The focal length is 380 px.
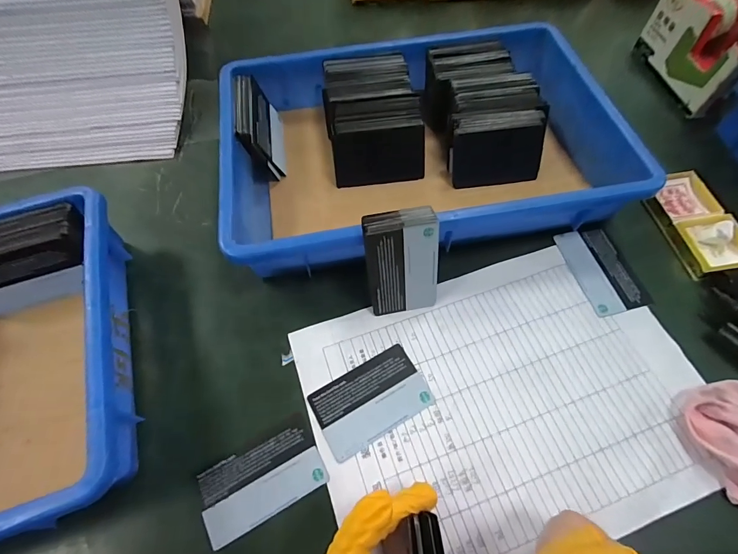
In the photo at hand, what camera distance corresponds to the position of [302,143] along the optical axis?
1.354 ft

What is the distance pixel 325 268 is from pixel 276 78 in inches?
8.74

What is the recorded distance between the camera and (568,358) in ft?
0.991

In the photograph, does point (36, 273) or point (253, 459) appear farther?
point (36, 273)

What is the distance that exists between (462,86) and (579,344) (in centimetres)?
27.1

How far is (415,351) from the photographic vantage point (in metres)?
0.307

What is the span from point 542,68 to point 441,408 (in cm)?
38.9

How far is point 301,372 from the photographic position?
0.300 meters

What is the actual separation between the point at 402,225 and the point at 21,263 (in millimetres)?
293

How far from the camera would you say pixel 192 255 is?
35.8 cm

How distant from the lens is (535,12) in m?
0.560

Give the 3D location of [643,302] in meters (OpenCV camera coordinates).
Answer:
(0.235, 0.021, 0.323)

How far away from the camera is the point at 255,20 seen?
537 millimetres

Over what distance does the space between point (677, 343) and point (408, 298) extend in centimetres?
21.9

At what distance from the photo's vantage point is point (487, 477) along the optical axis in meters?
0.264

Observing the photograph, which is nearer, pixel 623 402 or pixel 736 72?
pixel 623 402

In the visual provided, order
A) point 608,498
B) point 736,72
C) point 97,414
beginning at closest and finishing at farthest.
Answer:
1. point 97,414
2. point 608,498
3. point 736,72

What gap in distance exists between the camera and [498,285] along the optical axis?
0.334m

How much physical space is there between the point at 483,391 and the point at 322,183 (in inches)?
9.78

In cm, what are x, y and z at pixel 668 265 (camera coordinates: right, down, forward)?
(27.4, -1.1, 34.5)

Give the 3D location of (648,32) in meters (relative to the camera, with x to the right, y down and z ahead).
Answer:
(0.336, -0.295, 0.455)

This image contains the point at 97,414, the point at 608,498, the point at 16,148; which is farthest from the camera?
the point at 16,148

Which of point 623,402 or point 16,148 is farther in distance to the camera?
point 16,148
